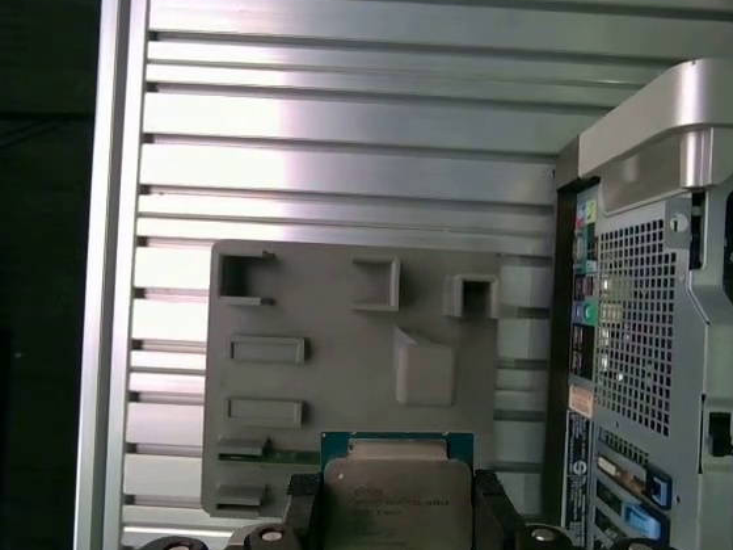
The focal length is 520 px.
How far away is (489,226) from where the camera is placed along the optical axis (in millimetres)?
402

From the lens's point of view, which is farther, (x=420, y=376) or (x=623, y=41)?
(x=623, y=41)

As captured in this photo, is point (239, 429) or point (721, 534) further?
point (239, 429)

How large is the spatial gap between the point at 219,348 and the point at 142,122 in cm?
18.7

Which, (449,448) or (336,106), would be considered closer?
(449,448)

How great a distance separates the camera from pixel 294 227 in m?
0.402

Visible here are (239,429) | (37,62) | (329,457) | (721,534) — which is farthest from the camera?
(37,62)

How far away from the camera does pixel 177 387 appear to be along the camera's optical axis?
397mm

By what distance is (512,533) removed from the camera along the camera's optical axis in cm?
11.6

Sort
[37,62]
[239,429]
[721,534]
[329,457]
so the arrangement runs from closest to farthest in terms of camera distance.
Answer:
1. [329,457]
2. [721,534]
3. [239,429]
4. [37,62]

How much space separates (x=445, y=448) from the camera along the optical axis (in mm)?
156

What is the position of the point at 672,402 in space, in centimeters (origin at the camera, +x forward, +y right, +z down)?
(25.2, 15.0, 6.2)

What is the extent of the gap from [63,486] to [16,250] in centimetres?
57.8

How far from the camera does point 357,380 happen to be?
0.390 metres

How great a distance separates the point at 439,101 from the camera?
405 mm

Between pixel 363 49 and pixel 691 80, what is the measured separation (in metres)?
0.243

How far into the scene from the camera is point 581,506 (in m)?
0.378

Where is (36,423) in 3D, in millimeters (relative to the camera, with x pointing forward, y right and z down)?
(1224, -793, 356)

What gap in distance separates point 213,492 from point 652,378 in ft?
1.017

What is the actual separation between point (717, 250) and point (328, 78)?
0.950 ft

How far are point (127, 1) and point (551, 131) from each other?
34.5cm

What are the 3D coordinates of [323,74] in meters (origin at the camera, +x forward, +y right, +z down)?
(0.406, -0.034, -0.155)

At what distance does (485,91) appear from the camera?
1.331 ft
